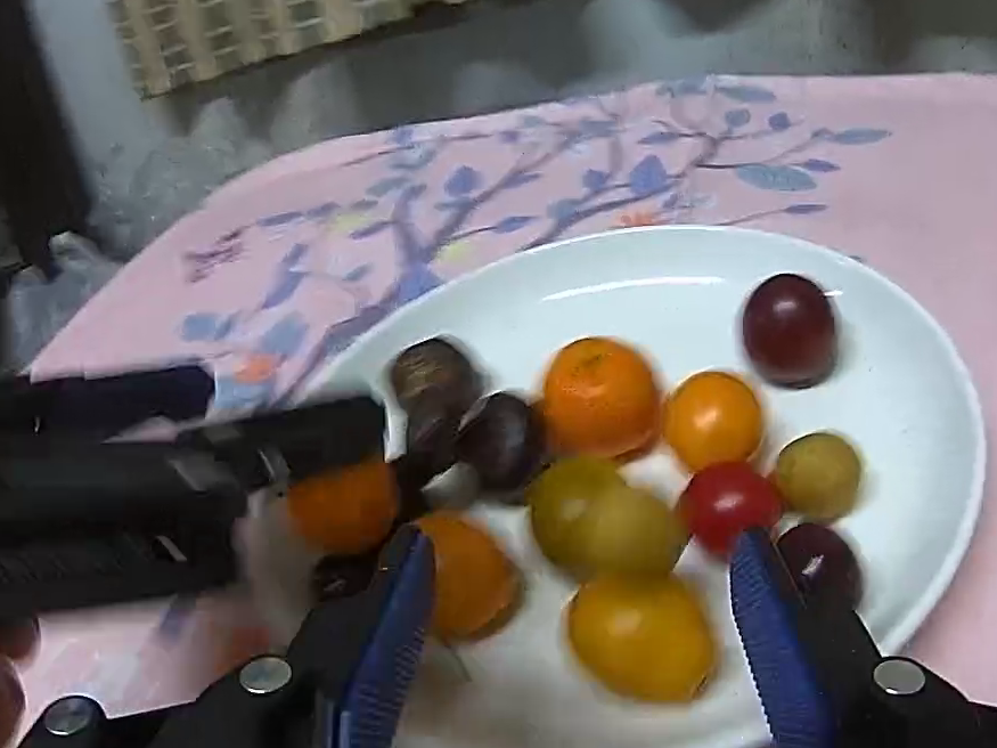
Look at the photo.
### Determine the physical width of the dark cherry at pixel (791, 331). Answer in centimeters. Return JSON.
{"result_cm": 3.6}

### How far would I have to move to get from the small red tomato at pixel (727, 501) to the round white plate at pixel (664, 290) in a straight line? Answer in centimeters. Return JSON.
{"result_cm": 14.3}

